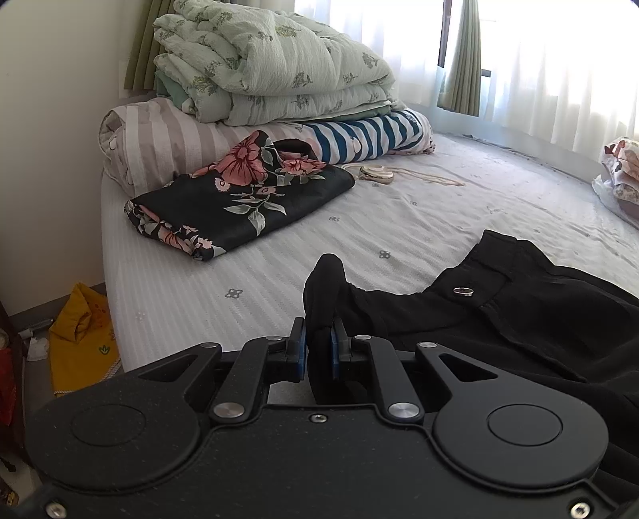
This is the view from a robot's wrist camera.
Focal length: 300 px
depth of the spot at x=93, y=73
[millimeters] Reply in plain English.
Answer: Approximately 522mm.
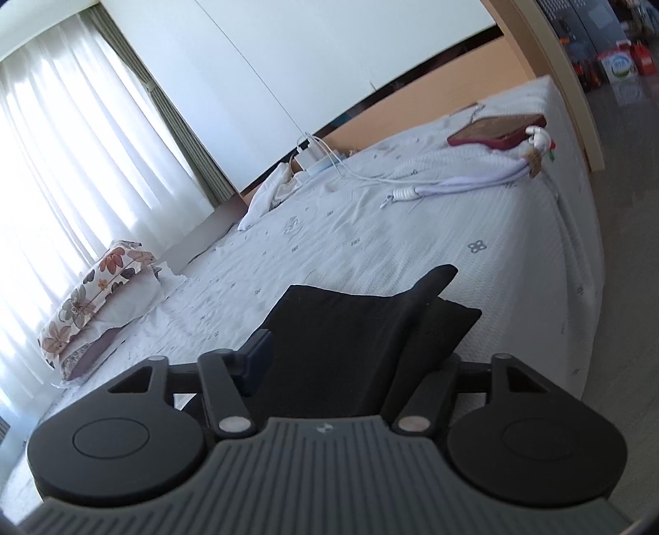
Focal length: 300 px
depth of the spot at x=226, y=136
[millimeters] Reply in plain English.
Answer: Approximately 1366mm.
